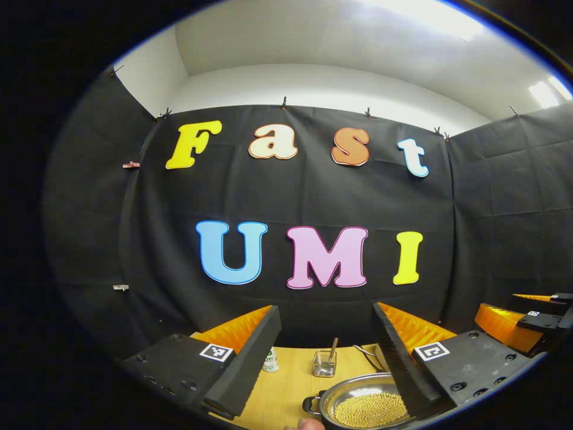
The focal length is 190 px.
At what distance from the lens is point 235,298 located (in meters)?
0.773

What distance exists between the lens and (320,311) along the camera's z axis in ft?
2.477

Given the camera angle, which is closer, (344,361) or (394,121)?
(344,361)

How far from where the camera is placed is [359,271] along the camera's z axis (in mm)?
781

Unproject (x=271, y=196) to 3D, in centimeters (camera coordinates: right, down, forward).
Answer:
(-6.7, -9.2, 85.4)

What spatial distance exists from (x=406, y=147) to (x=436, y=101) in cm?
122.8

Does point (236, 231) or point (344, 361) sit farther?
point (236, 231)

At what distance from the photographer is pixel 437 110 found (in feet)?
3.682

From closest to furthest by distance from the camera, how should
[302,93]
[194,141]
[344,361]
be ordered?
[344,361] → [194,141] → [302,93]

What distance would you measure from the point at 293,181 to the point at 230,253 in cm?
46.8

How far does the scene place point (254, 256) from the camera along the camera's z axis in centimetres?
80.8

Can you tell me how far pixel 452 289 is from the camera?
2.298ft

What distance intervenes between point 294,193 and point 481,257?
41.67 inches

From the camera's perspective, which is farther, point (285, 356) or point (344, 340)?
point (344, 340)

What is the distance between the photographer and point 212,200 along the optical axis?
0.851 m

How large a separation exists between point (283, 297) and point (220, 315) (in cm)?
33.2

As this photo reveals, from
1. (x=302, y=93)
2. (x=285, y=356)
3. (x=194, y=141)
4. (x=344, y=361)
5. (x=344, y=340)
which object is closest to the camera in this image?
(x=344, y=361)

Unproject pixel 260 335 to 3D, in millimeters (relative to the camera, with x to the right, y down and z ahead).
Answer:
(-20, 85, 97)

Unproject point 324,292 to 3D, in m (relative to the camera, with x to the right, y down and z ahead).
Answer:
(0.159, 0.393, 0.771)

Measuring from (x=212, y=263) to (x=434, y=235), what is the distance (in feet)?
3.714

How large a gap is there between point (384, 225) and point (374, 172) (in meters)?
0.309

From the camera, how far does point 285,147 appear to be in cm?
89.7

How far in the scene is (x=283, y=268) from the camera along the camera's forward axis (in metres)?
0.798
